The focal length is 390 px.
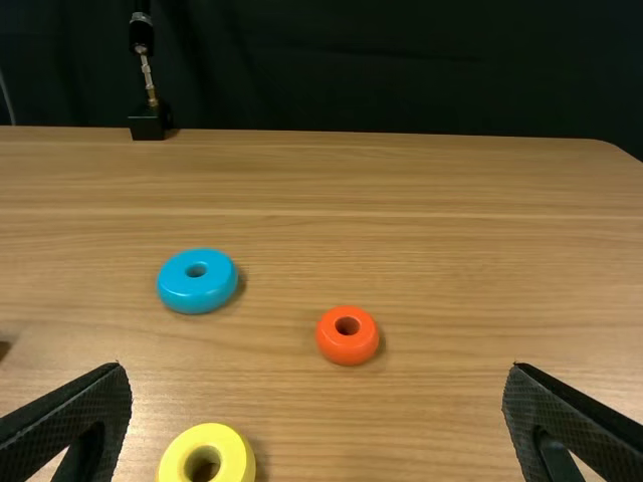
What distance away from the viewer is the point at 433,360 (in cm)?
27.1

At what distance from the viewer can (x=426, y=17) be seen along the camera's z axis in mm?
601

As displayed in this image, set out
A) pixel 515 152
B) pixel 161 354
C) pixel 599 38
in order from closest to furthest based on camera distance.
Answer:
pixel 161 354 → pixel 515 152 → pixel 599 38

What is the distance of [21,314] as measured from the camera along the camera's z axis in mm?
295

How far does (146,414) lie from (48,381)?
0.242ft

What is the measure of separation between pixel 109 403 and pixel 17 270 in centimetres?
32.7

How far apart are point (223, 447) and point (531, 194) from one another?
43.8 cm

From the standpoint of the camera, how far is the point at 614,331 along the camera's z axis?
11.66 inches

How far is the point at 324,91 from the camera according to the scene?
674 mm

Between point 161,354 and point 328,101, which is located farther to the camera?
point 328,101

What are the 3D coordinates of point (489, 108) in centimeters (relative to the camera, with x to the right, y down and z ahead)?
(30.2, -23.2, 67.1)

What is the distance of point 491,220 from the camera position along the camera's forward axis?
0.42 metres

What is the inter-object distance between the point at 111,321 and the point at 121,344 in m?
0.03

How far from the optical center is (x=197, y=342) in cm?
27.8

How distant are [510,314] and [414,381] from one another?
108 mm

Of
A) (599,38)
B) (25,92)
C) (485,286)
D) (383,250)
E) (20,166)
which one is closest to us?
(485,286)

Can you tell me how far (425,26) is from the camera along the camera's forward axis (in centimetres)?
60.8

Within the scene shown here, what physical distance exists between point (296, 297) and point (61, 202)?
11.70 inches

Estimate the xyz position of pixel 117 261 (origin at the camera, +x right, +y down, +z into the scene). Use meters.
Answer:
(-0.177, 0.017, 0.347)

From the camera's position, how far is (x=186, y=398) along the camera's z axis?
243 mm

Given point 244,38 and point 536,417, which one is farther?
point 244,38

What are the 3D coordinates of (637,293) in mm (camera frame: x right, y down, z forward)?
(277, 44, 331)
